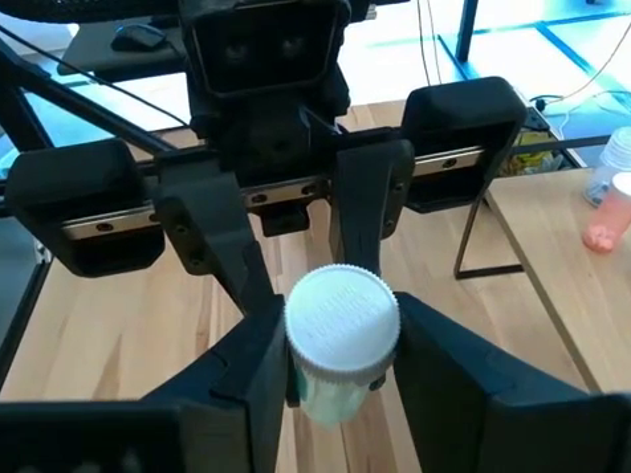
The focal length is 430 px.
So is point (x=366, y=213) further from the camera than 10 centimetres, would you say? Yes
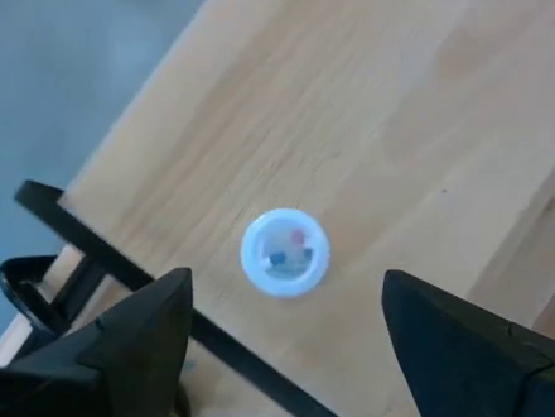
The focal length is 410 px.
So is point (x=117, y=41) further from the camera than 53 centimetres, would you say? Yes
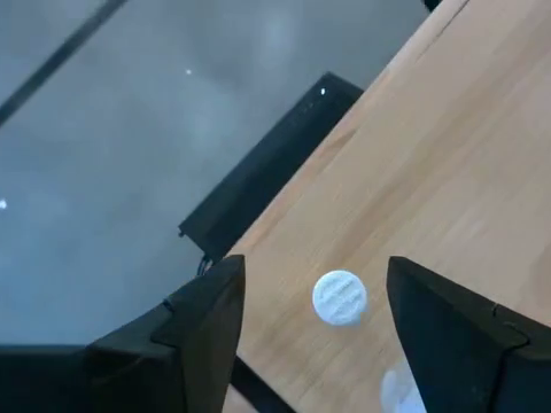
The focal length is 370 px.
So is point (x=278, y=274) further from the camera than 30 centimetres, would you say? No
